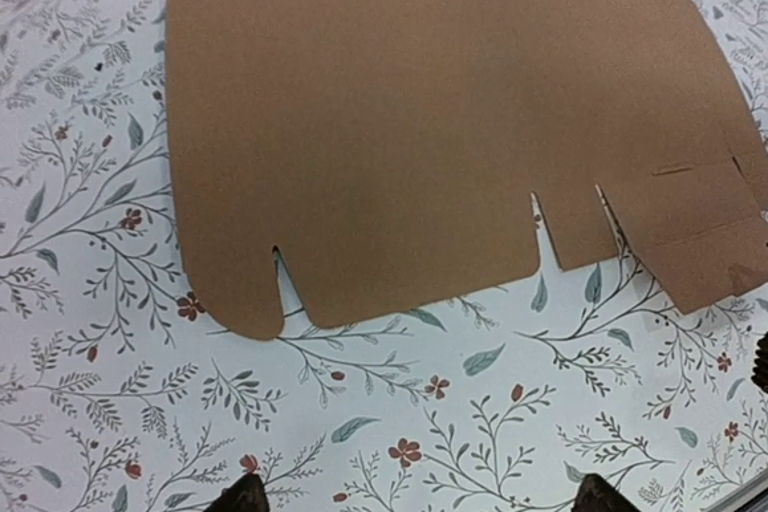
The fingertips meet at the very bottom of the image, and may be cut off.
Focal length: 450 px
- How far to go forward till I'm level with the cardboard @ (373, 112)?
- 0.264 meters ahead.
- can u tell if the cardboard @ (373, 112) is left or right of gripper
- Left, I think.
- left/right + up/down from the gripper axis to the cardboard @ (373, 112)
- Go 0.035 meters left and 0.060 meters up.
